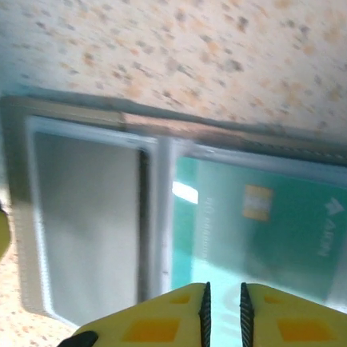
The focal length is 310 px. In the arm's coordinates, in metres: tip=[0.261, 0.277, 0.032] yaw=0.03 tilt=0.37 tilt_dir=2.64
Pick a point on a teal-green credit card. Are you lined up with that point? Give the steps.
Teal-green credit card: pixel (276, 228)
Going straight down, the gripper lands at: (237, 275)
Offset right in the image ≈ 0.013 m
Offset up in the image ≈ 0.019 m
Image right, in the arm's axes = (cos(yaw), sin(yaw)) = (cos(0.03), sin(0.03)) = (1.000, 0.030)
Image up, in the arm's axes = (-sin(yaw), cos(yaw)) = (-0.030, 1.000)
Move = offset right × image right + offset up × image up = 0.013 × (1.000, 0.030) + 0.019 × (-0.030, 1.000) = (0.012, 0.019) m
Goal = tip + move = (0.261, 0.277) + (0.012, 0.019) = (0.273, 0.296) m
Distance to move = √(0.012² + 0.019²) = 0.022 m
Lined up (within 0.02 m)? 0.022 ≥ 0.02, so no
